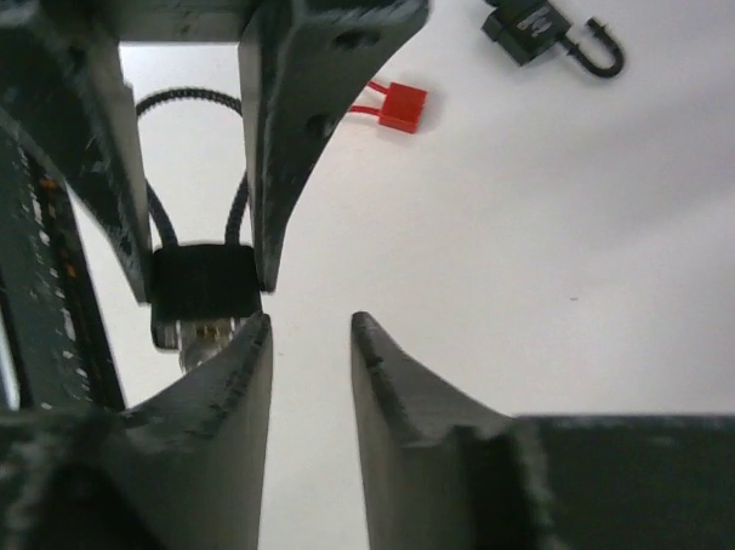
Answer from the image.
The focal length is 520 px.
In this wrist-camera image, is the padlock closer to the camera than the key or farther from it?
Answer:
farther
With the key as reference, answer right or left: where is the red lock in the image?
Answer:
right
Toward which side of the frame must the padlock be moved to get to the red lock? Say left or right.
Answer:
left
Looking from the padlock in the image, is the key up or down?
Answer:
down
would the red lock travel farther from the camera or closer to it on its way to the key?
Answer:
closer
